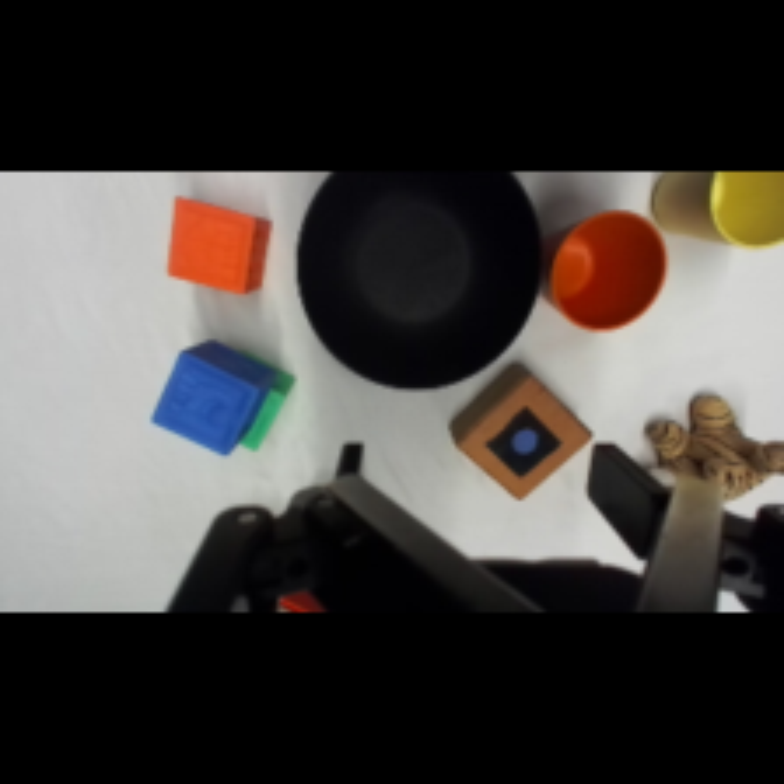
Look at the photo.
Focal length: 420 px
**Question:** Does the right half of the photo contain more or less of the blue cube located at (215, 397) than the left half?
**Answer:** Less

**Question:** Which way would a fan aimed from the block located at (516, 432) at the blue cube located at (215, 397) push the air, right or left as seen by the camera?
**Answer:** Left

